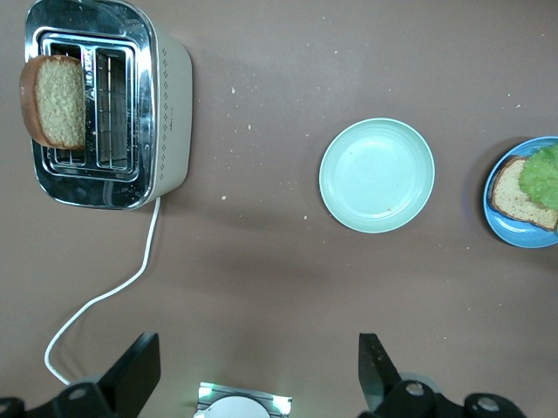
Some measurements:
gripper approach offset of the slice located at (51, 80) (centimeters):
22.3
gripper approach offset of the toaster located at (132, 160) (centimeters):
26.0
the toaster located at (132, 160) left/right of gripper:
left
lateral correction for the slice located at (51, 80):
left
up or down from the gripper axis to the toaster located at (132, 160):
up
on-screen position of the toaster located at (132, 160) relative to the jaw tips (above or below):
above
